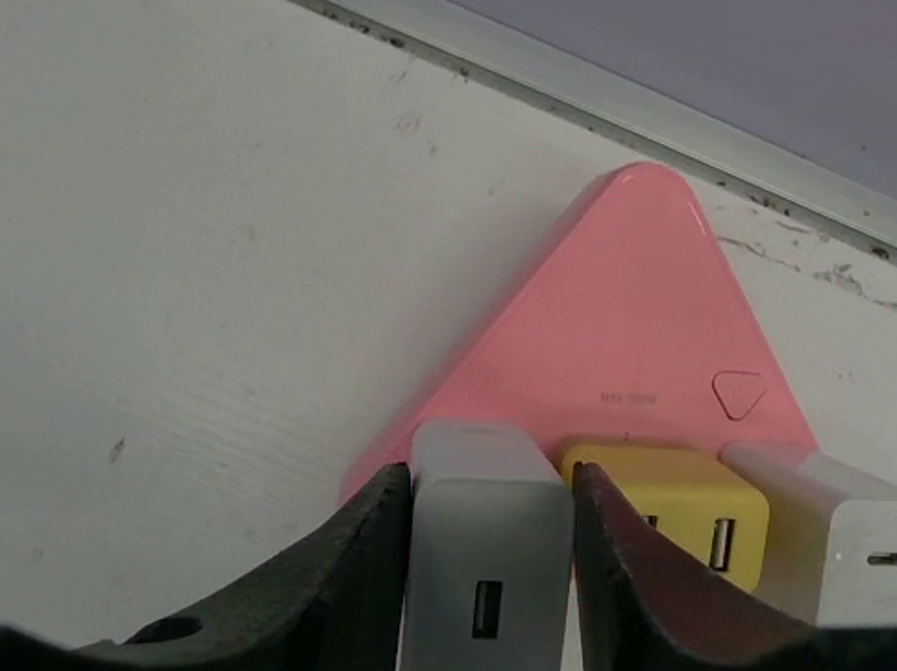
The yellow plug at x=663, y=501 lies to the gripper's right.
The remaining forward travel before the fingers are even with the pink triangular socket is 6.8 centimeters.
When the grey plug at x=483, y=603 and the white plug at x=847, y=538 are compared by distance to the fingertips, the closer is the grey plug.
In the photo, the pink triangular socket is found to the right of the gripper.
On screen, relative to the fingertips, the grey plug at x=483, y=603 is lower.
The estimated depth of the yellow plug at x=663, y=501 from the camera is 15.9 centimeters.
